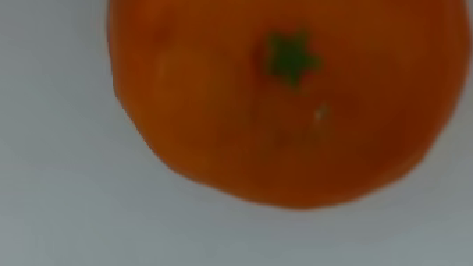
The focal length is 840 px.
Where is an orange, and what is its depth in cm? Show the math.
Location: (287, 28)
Edge pixels: (107, 27), (469, 27)
Span in the image = 469 - 107 = 362 px
True span: about 7.2 cm
Depth = focal length * true span / span in the image = 840 * 7.2 / 362 = 16.7 cm
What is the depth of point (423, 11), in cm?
15.4
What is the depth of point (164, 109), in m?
0.165
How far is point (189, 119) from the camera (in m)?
0.164
